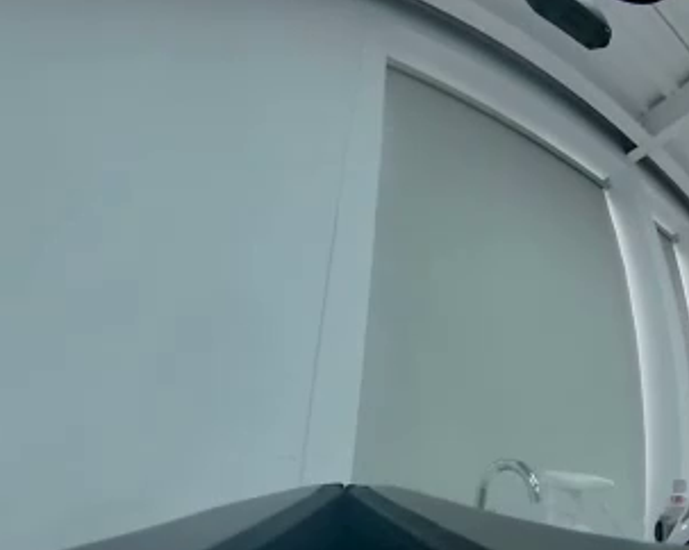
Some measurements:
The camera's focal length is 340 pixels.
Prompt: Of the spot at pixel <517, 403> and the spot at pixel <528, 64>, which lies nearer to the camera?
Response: the spot at pixel <517, 403>

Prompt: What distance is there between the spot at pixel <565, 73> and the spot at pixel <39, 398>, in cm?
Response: around 222.0cm

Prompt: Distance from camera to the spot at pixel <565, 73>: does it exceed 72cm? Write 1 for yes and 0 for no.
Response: 1

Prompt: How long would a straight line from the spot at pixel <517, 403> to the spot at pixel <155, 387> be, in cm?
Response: around 98.9cm

